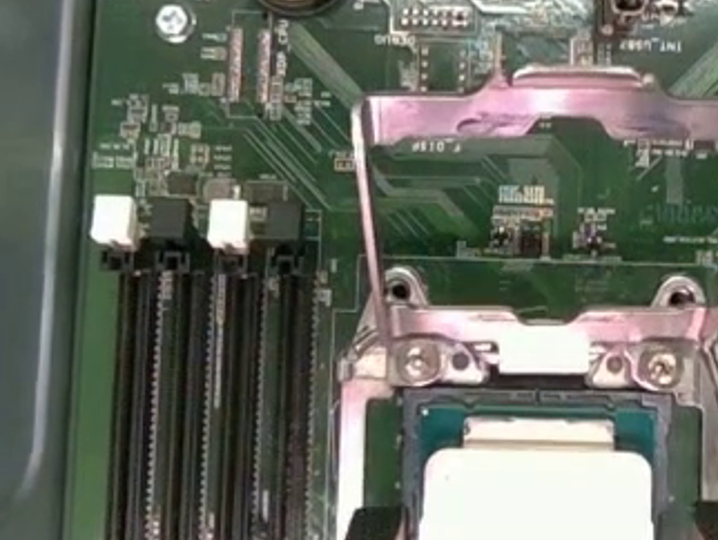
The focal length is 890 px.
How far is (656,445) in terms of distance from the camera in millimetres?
166

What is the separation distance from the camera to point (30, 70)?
16.5cm

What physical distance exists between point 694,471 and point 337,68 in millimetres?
106

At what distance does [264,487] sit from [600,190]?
0.285ft

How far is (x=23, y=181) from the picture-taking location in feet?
0.548

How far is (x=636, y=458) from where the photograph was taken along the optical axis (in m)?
0.164

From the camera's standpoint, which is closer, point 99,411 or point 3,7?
point 3,7

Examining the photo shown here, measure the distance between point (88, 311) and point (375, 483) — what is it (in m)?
0.064

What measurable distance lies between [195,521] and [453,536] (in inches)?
1.96

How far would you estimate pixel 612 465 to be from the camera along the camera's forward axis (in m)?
0.164

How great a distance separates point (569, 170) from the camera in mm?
172

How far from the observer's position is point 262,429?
0.179 m

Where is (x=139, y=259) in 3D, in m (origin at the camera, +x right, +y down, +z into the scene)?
(-0.040, -0.002, 0.173)

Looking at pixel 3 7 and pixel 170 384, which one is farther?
pixel 170 384

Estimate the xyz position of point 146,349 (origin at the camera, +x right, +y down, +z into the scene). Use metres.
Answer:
(-0.040, 0.015, 0.179)

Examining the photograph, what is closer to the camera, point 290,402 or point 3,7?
point 3,7

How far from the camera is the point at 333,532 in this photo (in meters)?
0.178

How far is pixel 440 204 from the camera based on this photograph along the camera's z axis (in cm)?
17.5

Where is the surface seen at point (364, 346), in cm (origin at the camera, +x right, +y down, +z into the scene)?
(0.2, 1.5, 17.5)

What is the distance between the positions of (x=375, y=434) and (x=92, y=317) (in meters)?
0.059

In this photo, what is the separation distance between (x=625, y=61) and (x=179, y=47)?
0.089 m
